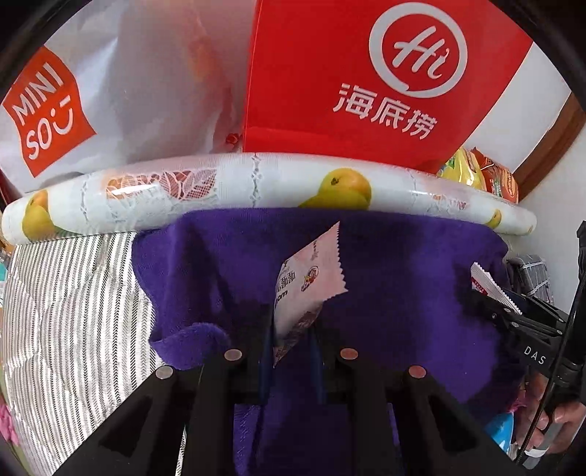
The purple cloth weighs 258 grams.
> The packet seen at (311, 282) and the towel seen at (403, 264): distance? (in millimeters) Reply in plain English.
Around 136 millimetres.
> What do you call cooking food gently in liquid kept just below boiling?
Simmering
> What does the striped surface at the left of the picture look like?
It looks like a pale ribbed fabric with thin dark stripes.
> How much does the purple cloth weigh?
The purple cloth weighs 258 grams.
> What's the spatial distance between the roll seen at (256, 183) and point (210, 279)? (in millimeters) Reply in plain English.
Estimated: 63 millimetres.
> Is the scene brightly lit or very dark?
The scene is brightly lit, and most things are easy to make out.
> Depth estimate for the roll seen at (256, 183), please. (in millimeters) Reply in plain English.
Somewhere near 128 millimetres.
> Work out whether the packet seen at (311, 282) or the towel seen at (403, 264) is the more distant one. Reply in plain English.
the towel
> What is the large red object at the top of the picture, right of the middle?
A red bag or box with white Chinese characters
